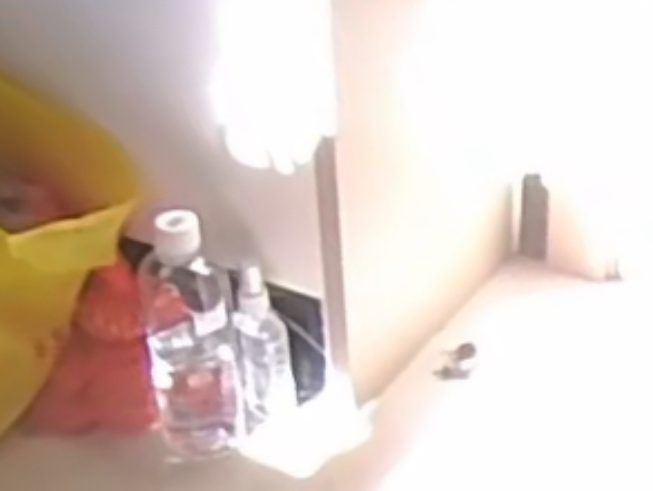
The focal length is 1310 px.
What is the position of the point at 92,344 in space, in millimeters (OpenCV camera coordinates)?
(-191, 81, 1079)

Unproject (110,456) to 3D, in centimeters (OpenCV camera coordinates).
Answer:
(-16.9, 16.4, 102.4)

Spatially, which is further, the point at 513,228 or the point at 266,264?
the point at 513,228

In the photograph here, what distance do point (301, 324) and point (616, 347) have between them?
29.6cm

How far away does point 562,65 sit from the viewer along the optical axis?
1.144 m

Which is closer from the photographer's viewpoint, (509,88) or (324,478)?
(324,478)

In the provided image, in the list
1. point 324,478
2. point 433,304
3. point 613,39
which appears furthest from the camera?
point 433,304

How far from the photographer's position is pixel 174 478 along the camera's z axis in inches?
39.20

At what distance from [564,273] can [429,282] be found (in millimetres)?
126

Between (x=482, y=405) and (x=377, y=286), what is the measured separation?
7.41 inches

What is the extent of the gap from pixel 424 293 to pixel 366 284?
0.059 metres

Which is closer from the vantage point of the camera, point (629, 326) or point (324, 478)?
point (324, 478)

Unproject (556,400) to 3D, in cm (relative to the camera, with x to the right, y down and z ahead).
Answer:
(19.1, 12.9, 107.9)

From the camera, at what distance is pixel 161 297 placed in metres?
1.025

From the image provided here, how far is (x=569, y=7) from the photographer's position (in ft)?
3.610

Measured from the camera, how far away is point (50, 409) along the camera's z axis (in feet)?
3.482

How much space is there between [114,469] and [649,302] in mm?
504

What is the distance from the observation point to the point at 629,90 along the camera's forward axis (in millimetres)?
1137

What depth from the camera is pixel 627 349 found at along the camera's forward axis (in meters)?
1.139

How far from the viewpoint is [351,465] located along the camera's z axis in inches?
39.81

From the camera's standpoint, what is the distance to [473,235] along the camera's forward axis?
1217mm

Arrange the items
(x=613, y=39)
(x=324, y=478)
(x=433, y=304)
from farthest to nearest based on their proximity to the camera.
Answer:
(x=433, y=304)
(x=613, y=39)
(x=324, y=478)

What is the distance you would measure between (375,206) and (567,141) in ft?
0.601
